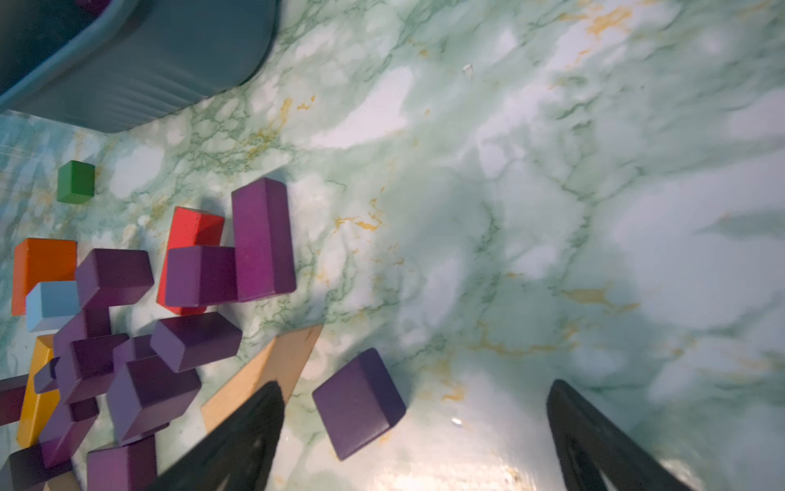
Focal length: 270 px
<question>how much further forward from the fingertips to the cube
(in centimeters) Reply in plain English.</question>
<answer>I'd say 0.9 centimetres.</answer>
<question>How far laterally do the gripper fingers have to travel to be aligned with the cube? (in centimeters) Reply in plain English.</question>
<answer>Estimate: 2.0 centimetres left.</answer>
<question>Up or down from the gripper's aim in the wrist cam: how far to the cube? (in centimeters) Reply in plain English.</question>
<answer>Move 1.7 centimetres down.</answer>
